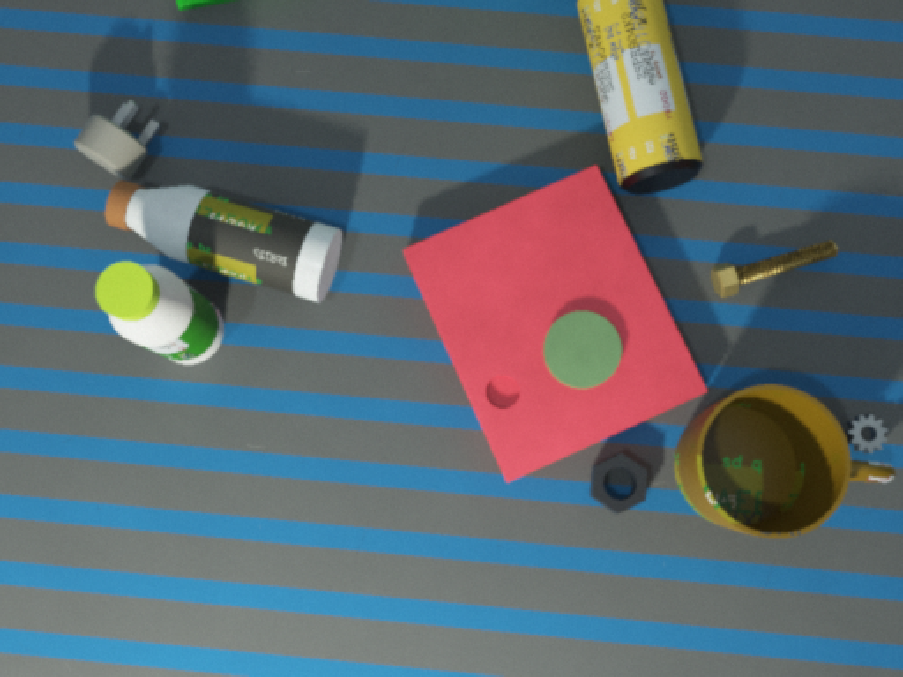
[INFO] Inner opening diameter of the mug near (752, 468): 8 centimetres
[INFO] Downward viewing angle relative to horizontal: 81°
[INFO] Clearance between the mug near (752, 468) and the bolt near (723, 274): 7 centimetres
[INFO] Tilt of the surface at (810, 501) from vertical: 3°
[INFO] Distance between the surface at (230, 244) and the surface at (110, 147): 10 centimetres
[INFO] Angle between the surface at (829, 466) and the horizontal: 88°
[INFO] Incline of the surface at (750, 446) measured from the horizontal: 0°
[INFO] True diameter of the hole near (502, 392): 2 centimetres
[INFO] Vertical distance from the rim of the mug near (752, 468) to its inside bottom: 7 centimetres
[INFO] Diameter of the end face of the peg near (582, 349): 5 centimetres
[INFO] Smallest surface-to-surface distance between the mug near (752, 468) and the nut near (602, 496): 2 centimetres
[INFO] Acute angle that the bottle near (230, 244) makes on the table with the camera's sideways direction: 17°
